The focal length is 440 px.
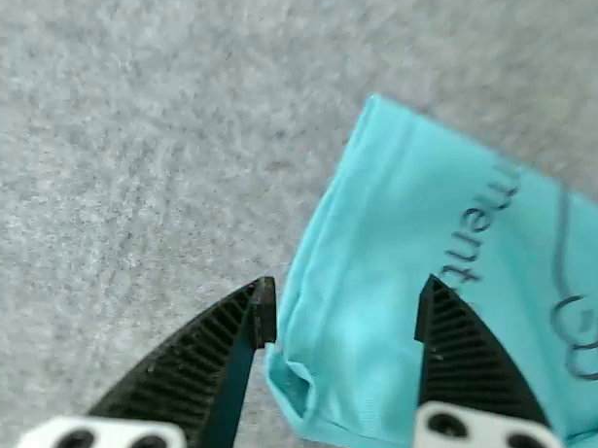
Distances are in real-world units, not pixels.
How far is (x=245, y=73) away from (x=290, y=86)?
2.1cm

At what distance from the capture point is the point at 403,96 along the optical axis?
19.9 cm

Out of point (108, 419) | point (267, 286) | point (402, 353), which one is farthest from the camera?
point (402, 353)

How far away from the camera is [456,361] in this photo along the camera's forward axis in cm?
9.6

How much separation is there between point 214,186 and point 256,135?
2.9 centimetres

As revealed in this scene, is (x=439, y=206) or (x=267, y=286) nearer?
(x=267, y=286)

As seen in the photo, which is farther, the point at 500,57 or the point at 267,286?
the point at 500,57

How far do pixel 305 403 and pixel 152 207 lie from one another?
110mm

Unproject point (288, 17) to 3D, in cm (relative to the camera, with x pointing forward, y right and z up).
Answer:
(19.5, -0.5, 9.2)

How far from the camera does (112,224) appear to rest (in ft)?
0.645

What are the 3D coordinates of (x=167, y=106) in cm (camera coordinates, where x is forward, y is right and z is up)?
(19.3, -5.8, 5.2)

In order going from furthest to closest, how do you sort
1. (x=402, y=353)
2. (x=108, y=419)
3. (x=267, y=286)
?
(x=402, y=353)
(x=267, y=286)
(x=108, y=419)

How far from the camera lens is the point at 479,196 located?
7.85 inches

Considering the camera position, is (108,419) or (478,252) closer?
(108,419)

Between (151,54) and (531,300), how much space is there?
0.202 m

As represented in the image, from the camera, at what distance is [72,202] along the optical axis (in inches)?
7.67

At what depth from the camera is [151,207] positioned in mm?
197

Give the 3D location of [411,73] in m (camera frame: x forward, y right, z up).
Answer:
(0.198, 0.050, 0.067)

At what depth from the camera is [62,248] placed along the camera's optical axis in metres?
0.197

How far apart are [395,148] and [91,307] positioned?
6.04 inches

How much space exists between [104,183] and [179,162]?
0.112 ft

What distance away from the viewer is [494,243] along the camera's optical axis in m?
0.202

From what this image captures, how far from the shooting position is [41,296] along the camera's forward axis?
19.8 centimetres
